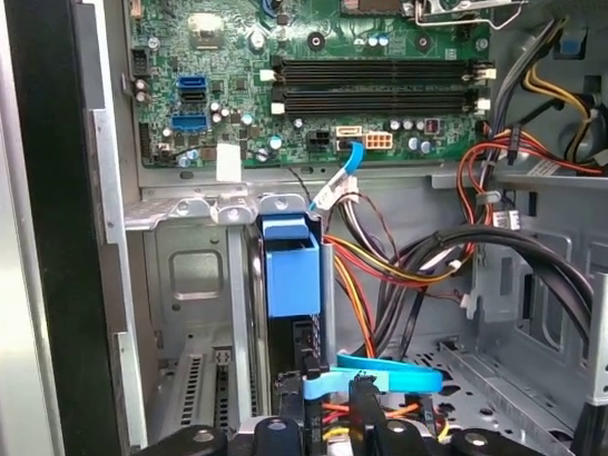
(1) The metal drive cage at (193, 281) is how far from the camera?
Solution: I'd say 32.2cm.
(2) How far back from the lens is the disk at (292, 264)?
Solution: About 17.0cm.
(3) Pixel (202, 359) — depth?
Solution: About 30.7cm from the camera.
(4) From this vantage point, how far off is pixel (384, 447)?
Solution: 9.9cm or so.
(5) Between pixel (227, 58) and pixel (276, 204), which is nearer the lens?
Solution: That's pixel (276, 204).
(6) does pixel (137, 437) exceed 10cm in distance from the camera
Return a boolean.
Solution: true
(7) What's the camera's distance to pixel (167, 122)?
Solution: Its depth is about 28.9cm.
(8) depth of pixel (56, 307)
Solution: About 14.1cm.
